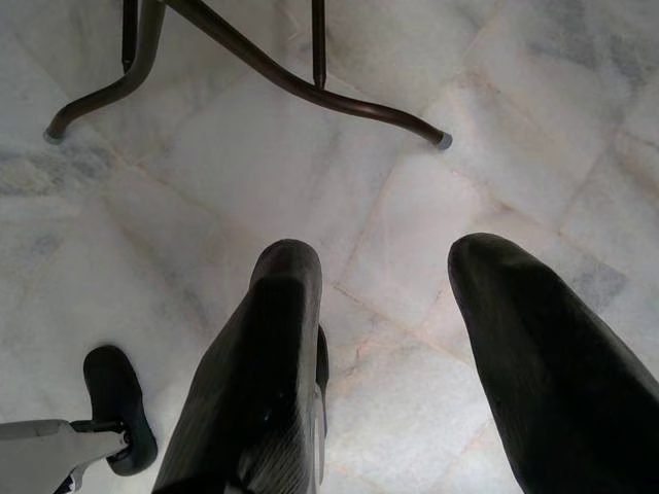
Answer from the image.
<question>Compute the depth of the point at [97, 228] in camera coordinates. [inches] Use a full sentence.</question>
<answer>The z-distance from the camera to the point at [97, 228] is 25.9 inches.</answer>
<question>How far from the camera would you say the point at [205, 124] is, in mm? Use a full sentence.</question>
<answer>The z-distance from the camera to the point at [205, 124] is 672 millimetres.</answer>
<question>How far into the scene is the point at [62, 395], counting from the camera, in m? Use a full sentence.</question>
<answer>Looking through the camera, the point at [62, 395] is about 0.635 metres away.</answer>
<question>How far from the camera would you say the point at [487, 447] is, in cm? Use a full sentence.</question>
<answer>In this image, the depth of the point at [487, 447] is roughly 63.0 centimetres.</answer>
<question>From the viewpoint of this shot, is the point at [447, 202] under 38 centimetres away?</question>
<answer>no</answer>
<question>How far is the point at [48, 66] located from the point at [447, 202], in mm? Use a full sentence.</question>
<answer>Taking depth into account, the point at [48, 66] and the point at [447, 202] are 695 millimetres apart.</answer>
